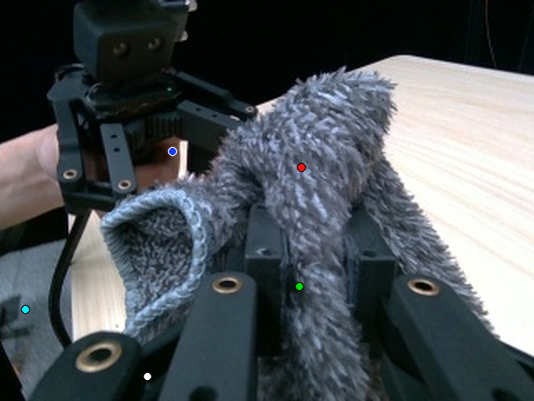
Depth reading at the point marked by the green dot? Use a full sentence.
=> The point marked by the green dot lies at roughly 0.077 meters from the camera.
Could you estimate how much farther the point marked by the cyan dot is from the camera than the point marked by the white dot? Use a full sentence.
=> The point marked by the cyan dot is more remote from the camera than the point marked by the white dot by 1.276 meters.
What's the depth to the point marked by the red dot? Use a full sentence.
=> The camera is separated from the point marked by the red dot by 0.083 meters.
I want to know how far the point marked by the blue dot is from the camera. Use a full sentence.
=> The image puts the point marked by the blue dot at a depth of 0.224 meters.
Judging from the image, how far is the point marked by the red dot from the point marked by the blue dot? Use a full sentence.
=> In the real scene, the point marked by the red dot and the point marked by the blue dot are separated by 0.157 meters, point to point.
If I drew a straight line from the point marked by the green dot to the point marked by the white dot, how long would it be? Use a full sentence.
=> The point marked by the white dot lies at a distance from the point marked by the green dot of about 0.034 meters.
